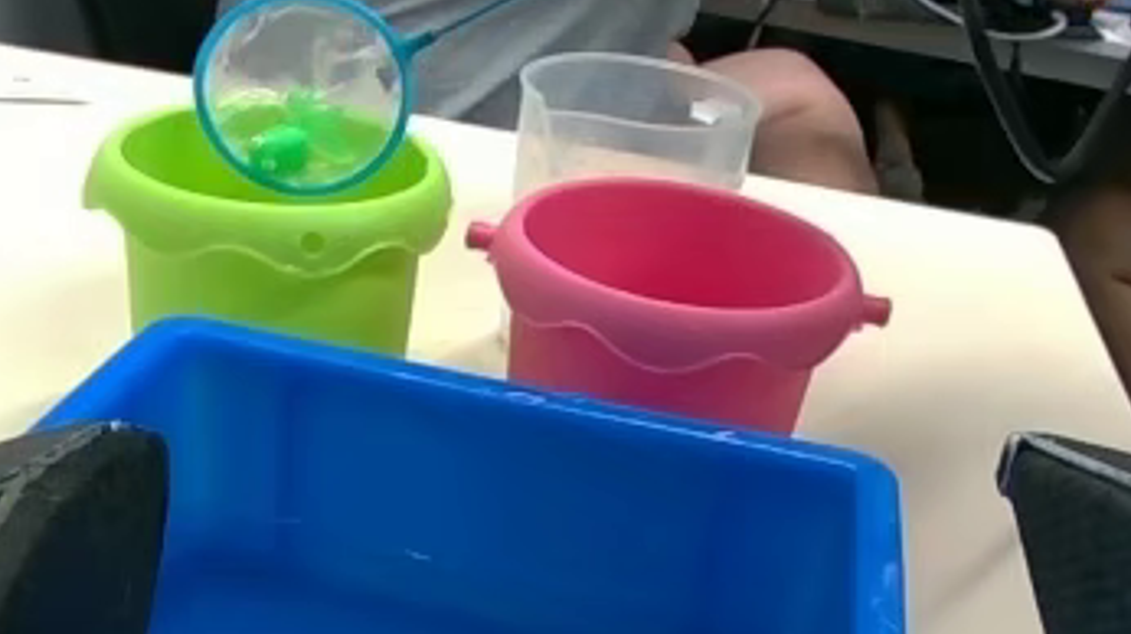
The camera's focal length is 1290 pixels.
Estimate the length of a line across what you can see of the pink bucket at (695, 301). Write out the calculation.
Real span ≈ 11.3 cm
Edges: (490, 259), (849, 333)
Apparent span = √((849 − 490)² + (333 − 259)²) = 367 px
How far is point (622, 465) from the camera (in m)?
0.33
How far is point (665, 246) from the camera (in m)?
0.46
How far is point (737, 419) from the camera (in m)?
0.38
